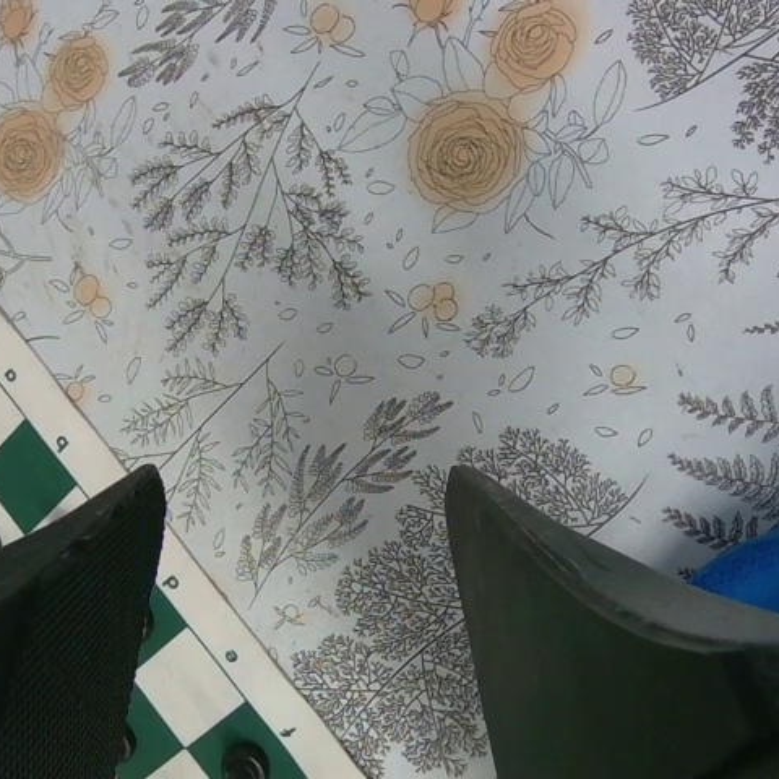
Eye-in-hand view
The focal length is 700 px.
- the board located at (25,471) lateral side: left
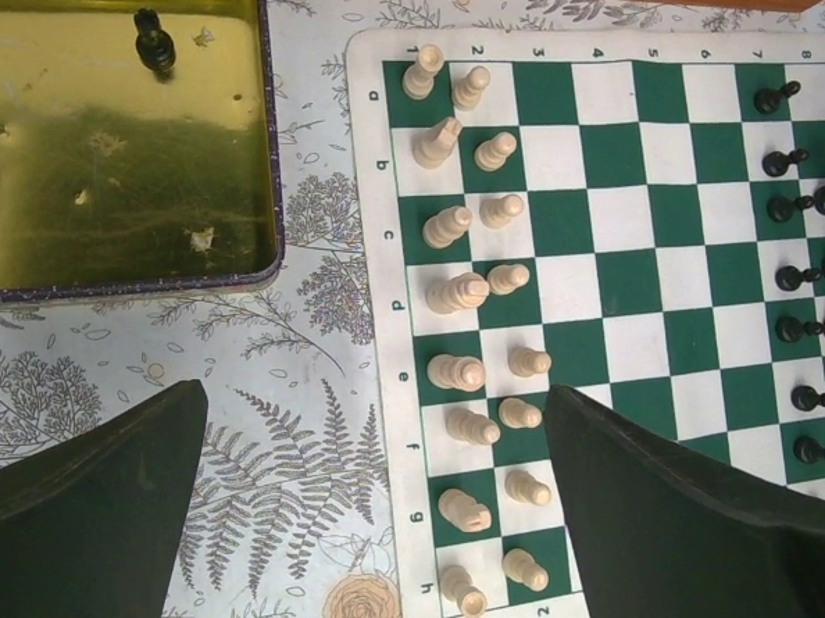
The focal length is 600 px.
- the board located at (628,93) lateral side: right
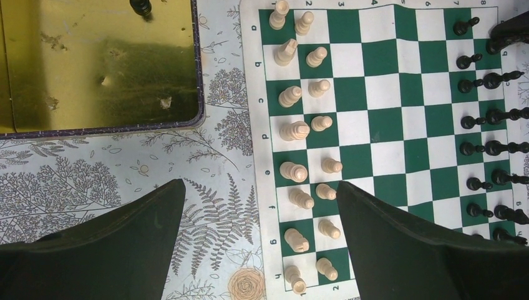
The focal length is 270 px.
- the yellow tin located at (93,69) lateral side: left
